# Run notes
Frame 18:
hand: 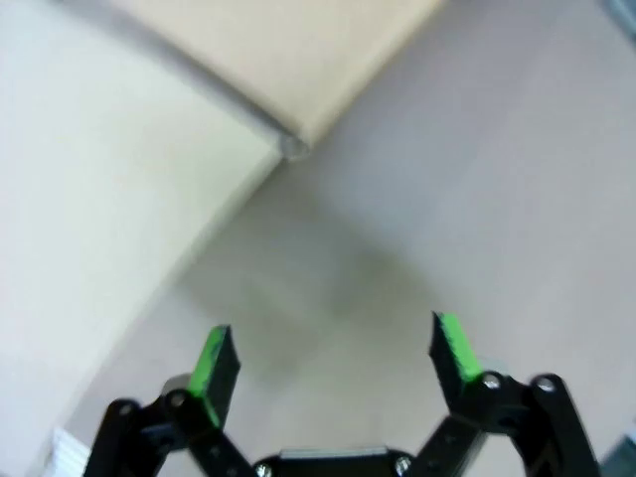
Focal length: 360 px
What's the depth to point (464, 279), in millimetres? 225
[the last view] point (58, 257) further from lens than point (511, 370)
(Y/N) N
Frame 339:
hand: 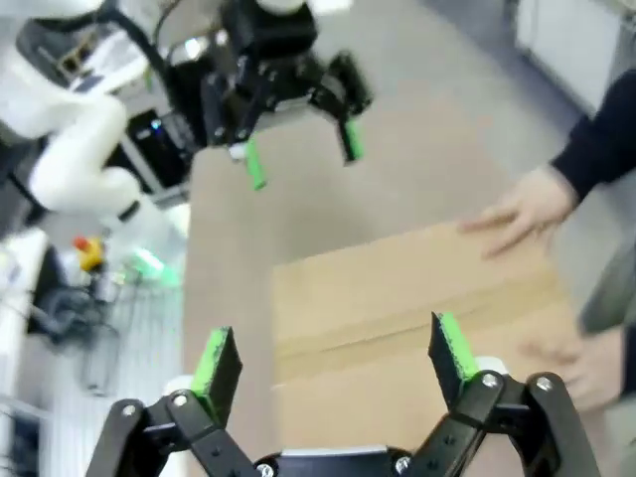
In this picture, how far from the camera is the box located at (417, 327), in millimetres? 378
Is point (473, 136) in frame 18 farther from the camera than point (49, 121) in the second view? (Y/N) N
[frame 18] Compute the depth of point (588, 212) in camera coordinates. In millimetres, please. 221
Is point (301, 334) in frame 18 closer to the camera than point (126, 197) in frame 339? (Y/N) Y
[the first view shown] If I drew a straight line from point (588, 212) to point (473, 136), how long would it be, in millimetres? 116
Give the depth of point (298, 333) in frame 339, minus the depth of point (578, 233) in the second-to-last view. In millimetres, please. 175
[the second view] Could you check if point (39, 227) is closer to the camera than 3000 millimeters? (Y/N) Y
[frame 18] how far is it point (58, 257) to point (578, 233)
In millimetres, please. 312
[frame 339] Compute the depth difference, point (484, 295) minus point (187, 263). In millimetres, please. -232
